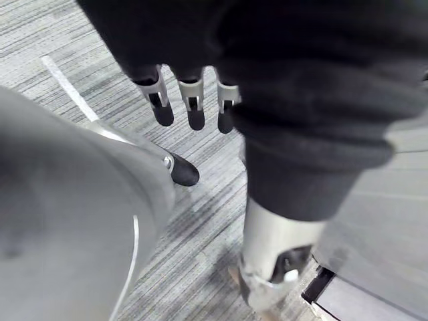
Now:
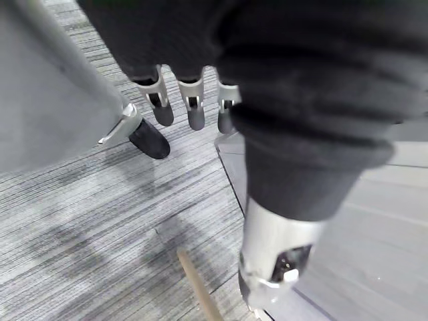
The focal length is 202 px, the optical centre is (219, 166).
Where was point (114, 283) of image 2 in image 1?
[178, 311]
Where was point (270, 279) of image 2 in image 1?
on the gripper
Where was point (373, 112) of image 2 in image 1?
on the gripper
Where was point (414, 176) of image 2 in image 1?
out of view
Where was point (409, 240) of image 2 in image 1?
out of view
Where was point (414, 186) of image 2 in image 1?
out of view
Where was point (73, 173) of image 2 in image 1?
hidden
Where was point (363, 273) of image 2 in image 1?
out of view
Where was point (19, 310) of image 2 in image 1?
out of view
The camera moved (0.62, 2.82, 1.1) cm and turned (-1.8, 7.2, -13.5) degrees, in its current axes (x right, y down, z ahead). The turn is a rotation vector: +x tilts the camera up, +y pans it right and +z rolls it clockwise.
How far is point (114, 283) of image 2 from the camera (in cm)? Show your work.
In image 1: (178, 311)
Lens distortion: small
With the camera's turn undone = (178, 311) rotated by (1.8, -7.2, 13.5) degrees = (119, 291)
Disparity in y = 291 - 283 = 8 px, too small to triangulate
Estimated depth ~ 54.3 cm
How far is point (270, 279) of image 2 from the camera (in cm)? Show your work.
In image 1: it moves with the camera, so can't triangulate
Estimated depth ~ 9.0 cm
